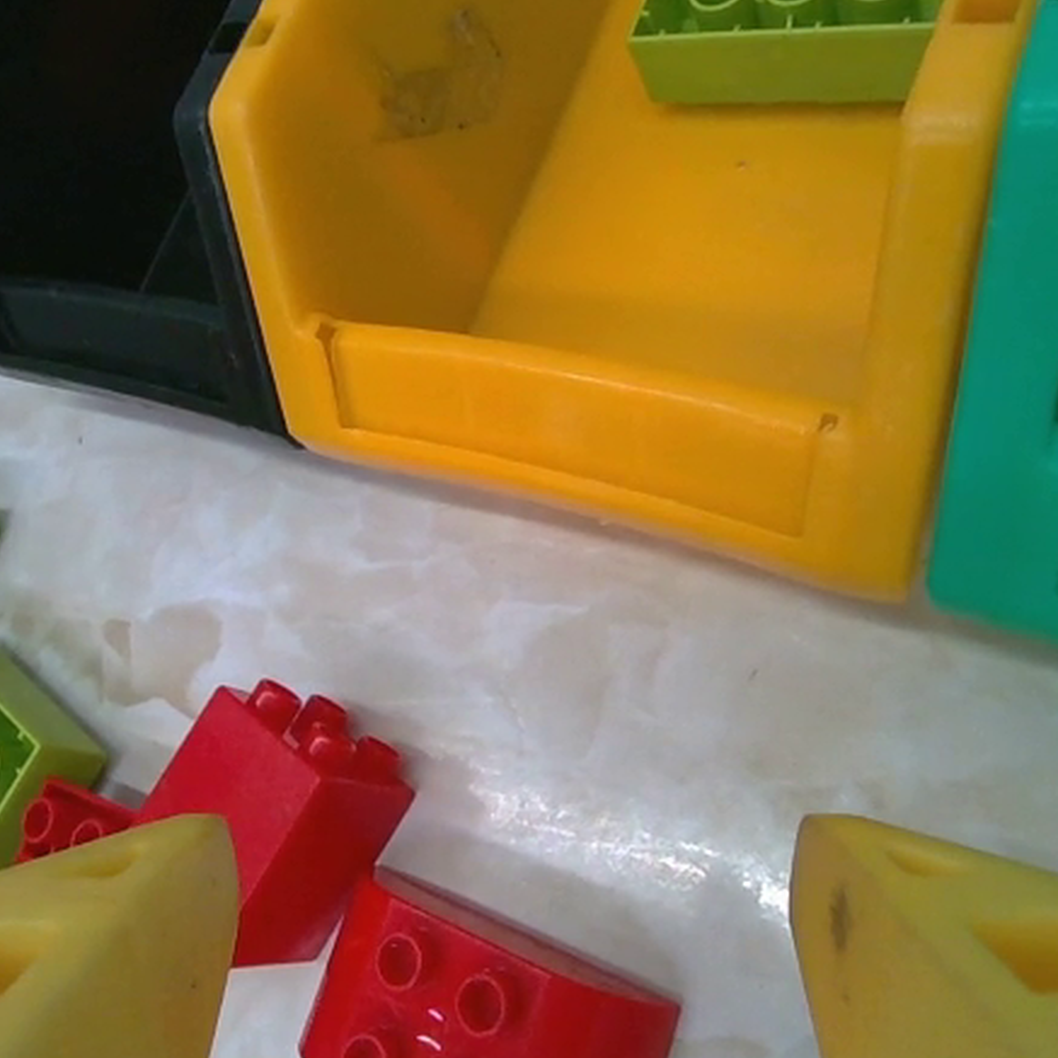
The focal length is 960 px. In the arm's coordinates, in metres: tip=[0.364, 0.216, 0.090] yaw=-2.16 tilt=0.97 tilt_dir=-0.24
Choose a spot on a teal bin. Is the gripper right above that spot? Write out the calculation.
Teal bin: at (1018, 398)
Going straight down, the gripper lands at: (724, 894)
Gap right in the picture: about 0.055 m
Gap up in the picture: about 0.050 m
Picture right, in the arm's axes = (cos(yaw), sin(yaw)) = (cos(-2.16), sin(-2.16)) = (-0.556, -0.831)
Picture up, in the arm's axes = (-sin(yaw), cos(yaw)) = (0.831, -0.556)
Move = gap right * picture right + gap up * picture up = 0.055 * (-0.556, -0.831) + 0.050 * (0.831, -0.556) = (0.011, -0.074) m
Goal = tip + move = (0.364, 0.216) + (0.011, -0.074) = (0.375, 0.142) m
Length of the move = sqrt(0.011^2 + (-0.074)^2) = 0.075 m
Lined up (within 0.02 m)? 0.075 >= 0.02, so no
